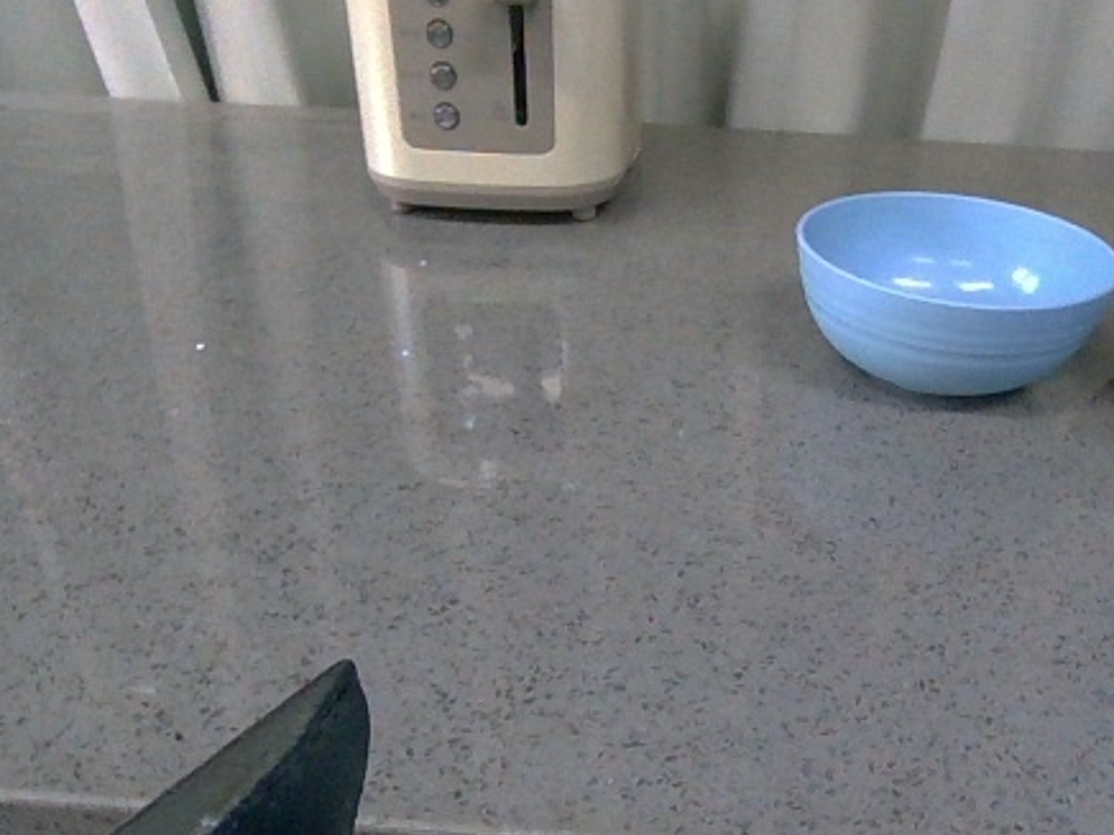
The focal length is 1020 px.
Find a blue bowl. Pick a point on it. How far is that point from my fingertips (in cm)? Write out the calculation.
Where the fingertips would meet: at (776, 702), depth ≈ 10.2 cm
Blue bowl: at (961, 320), depth ≈ 36.9 cm
Forward = object depth - fingertip depth = 36.9 - 10.2 = 26.7 cm
Right of the fingertips ≈ 9.1 cm
Down from the fingertips ≈ -8.2 cm
Total distance = √(forward² + right² + down²) = √(26.7² + 9.1² + (-8.2)²) = 29.4 cm
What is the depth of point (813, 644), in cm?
29.3
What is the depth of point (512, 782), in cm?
24.8
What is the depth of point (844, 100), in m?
0.789
